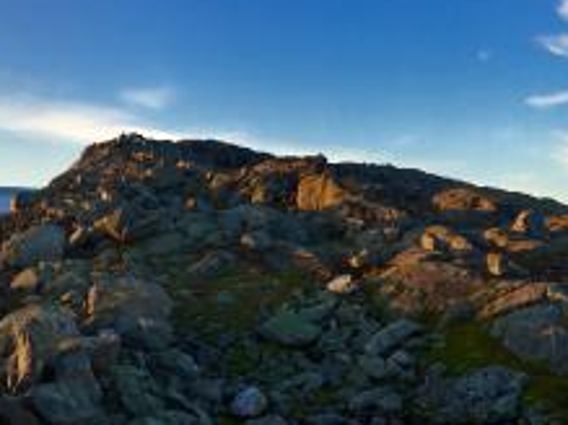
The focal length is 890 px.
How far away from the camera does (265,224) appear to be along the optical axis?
35296 millimetres

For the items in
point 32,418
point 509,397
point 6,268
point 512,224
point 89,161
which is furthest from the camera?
point 89,161

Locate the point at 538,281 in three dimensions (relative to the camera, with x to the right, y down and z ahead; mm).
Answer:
(7741, 2092, 26333)

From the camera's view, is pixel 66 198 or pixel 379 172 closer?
pixel 66 198

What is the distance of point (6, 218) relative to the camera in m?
44.9

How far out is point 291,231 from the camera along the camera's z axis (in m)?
35.2

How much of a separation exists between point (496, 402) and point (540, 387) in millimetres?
1123

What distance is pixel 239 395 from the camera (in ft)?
65.2

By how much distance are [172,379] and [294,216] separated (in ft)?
59.6

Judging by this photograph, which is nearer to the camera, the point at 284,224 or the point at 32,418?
the point at 32,418

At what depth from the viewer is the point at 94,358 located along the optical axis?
18.8m

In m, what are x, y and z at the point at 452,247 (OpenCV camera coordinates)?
(5.94, 1.23, 30.96)

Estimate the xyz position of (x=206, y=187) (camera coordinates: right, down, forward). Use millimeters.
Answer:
(-3685, -1206, 46424)

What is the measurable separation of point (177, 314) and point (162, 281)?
10.6 feet

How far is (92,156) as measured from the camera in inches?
2340

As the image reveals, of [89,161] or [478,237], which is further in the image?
[89,161]

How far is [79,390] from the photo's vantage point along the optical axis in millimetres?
17116

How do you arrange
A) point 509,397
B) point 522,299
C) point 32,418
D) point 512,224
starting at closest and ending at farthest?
point 32,418, point 509,397, point 522,299, point 512,224

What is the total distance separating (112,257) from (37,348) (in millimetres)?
14560

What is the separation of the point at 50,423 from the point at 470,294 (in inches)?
501

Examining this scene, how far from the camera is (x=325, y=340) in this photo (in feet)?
77.6

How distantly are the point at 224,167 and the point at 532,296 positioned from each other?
36.3 metres

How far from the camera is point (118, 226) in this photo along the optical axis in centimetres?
3468
